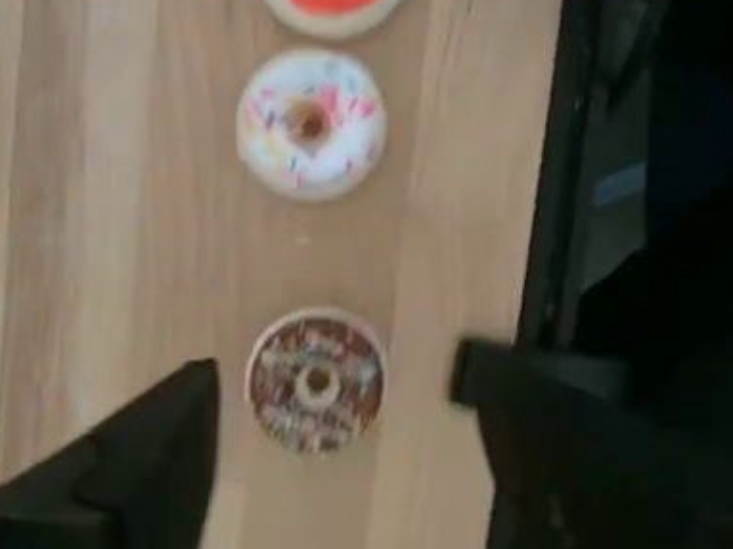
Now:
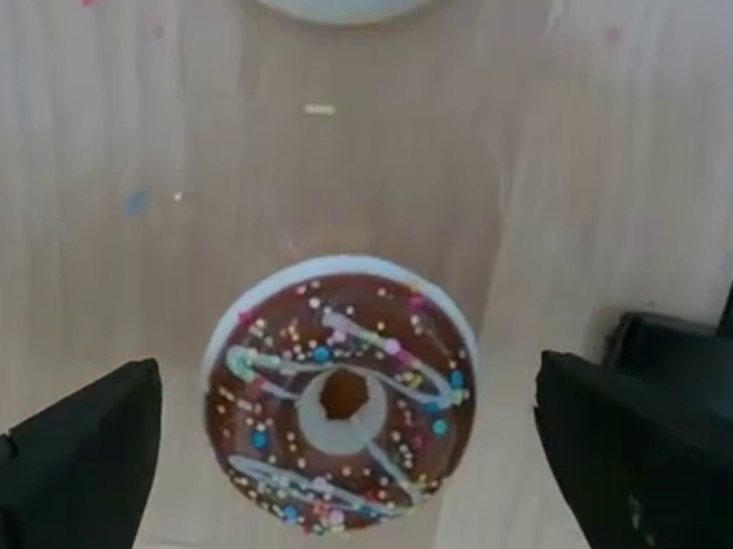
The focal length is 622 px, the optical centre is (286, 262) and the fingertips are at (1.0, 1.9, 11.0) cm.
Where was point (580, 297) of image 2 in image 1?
[440, 329]
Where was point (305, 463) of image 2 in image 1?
[300, 410]
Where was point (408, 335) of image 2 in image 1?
[347, 340]
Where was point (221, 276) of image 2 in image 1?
[255, 322]
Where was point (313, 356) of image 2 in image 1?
[302, 353]
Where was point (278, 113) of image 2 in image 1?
[283, 243]
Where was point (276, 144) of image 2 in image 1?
[283, 256]
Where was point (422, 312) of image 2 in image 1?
[353, 332]
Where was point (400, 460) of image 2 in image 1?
[347, 407]
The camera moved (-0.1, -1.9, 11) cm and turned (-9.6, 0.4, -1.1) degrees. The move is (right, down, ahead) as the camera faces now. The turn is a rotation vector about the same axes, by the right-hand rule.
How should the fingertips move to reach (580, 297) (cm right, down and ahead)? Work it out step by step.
Same point in image 1: (440, 329)
Lens distortion: small
With the camera's turn undone = (440, 329) rotated by (9.6, -0.4, 1.1) degrees = (434, 227)
Disparity in x = 434 - 580 = -146 px
Pixels from centre = 434 - 286 = 148 px
Depth = (focal length * move right - pixels from centre * move ahead) / disparity = (622 * (-0.1) - 148 * 11) / (-146) = (-62.2 - 1628) / (-146) = -1690.2 / (-146) = 11.6 cm
Right of the camera = (x - centre x) * depth / focal length = (580 - 286) * 11.6 / 622 = 5.5 cm
Down from the camera = (y - centre y) * depth / focal length = (297 - 262) * 11.6 / 622 = 0.7 cm
Offset = (right, down, depth) - fingertips = (5.5, 0.7, 11.6) - (1.0, 1.9, 11.0) = (4.5, -1.2, 0.6) cm
Would closing now pinch that exact spot? maybe
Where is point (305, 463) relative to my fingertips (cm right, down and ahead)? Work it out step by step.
Same point in image 1: (300, 410)
Lens distortion: small
With the camera's turn undone = (300, 410) rotated by (9.6, -0.4, 1.1) degrees = (294, 303)
Disparity in y = 303 - 463 = -160 px
Pixels from centre = 303 - 262 = 41 px
Depth = (focal length * move down - pixels from centre * move ahead) / disparity = (622 * (-1.9) - 41 * 11) / (-160) = (-1181.8 - 451) / (-160) = -1632.8 / (-160) = 10.2 cm
Right of the camera = (x - centre x) * depth / focal length = (305 - 286) * 10.2 / 622 = 0.3 cm
Down from the camera = (y - centre y) * depth / focal length = (463 - 262) * 10.2 / 622 = 3.3 cm
Offset = (right, down, depth) - fingertips = (0.3, 3.3, 10.2) - (1.0, 1.9, 11.0) = (-0.7, 1.4, -0.8) cm
Would closing now pinch that exact spot? maybe
